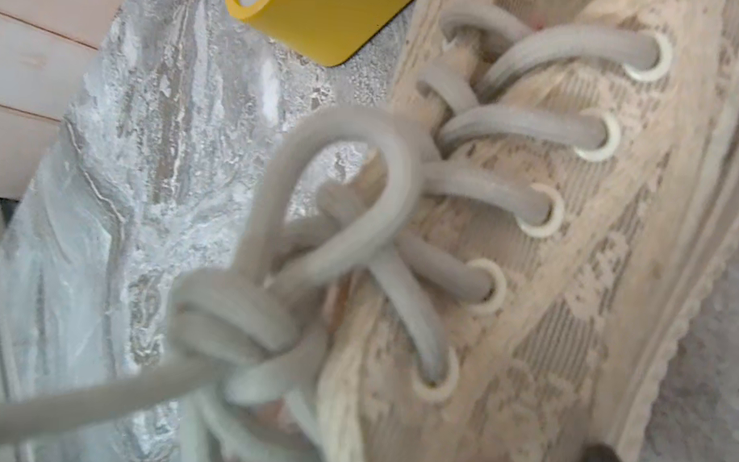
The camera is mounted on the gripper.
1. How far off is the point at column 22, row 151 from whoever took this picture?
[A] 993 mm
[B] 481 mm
[B] 481 mm
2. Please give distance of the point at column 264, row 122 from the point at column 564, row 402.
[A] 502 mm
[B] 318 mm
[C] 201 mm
[C] 201 mm
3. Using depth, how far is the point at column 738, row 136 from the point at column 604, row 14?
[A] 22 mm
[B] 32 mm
[B] 32 mm
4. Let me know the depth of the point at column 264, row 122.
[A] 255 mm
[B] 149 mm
[A] 255 mm
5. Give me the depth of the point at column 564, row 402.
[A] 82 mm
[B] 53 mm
[A] 82 mm
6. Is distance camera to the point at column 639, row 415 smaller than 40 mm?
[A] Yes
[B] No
[B] No
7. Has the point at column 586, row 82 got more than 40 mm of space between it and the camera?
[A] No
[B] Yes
[B] Yes
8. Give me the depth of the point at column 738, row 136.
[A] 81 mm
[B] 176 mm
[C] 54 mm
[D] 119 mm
[A] 81 mm
